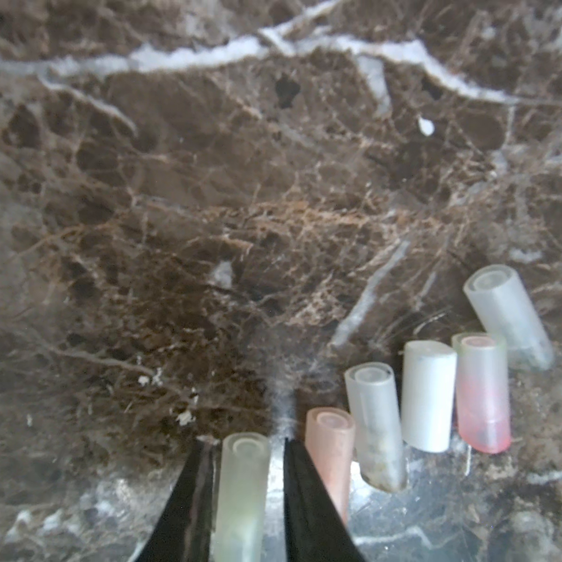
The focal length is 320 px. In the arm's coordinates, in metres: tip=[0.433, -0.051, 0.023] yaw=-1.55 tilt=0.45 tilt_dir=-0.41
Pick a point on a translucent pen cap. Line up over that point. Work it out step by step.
Translucent pen cap: pixel (493, 287)
Going straight down, the gripper lands at: (246, 453)
Offset right in the picture ≈ 0.082 m
Offset up in the picture ≈ 0.047 m
Picture right, in the arm's axes = (cos(yaw), sin(yaw)) = (cos(-1.55), sin(-1.55)) = (0.021, -1.000)
Picture up, in the arm's axes = (-sin(yaw), cos(yaw)) = (1.000, 0.021)
Move = offset right · picture right + offset up · picture up = 0.082 · (0.021, -1.000) + 0.047 · (1.000, 0.021) = (0.049, -0.081) m
New position = tip + move = (0.433, -0.051) + (0.049, -0.081) = (0.482, -0.132) m
Length of the move = √(0.049² + (-0.081)²) = 0.095 m
Lined up before moving (within 0.02 m)? 0.095 ≥ 0.02, so no
